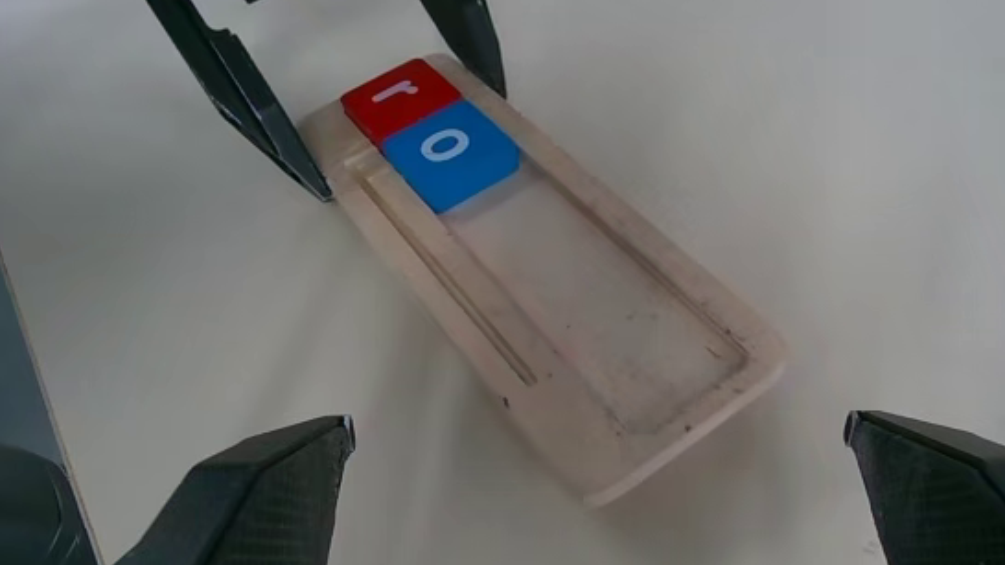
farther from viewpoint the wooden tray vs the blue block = blue block
